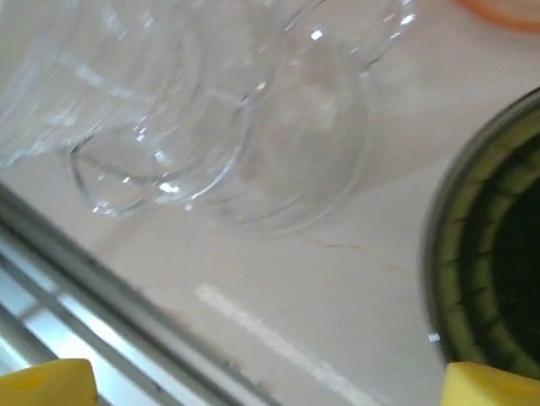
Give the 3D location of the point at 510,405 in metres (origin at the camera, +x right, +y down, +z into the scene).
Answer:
(0.036, 0.031, 0.072)

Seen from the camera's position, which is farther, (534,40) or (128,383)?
(128,383)

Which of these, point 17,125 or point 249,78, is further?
point 249,78

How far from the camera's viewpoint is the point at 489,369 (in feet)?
0.280

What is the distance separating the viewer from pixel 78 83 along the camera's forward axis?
0.297ft

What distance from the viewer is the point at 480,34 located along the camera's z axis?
8.23 inches

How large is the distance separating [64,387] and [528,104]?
125 mm

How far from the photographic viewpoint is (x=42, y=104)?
83mm

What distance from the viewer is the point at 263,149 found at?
24.9 centimetres

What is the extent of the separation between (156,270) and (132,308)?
0.028 meters

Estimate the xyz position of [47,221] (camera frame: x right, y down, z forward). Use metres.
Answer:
(-0.148, 0.013, 0.315)

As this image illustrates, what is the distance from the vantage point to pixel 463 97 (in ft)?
0.687

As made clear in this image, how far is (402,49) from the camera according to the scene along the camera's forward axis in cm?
22.3

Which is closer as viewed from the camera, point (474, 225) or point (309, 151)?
point (474, 225)

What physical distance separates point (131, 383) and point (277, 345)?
97mm

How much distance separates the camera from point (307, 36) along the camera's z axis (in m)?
0.245

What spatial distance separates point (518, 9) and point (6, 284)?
0.341m

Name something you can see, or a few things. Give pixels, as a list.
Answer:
- clear dripper [178, 102]
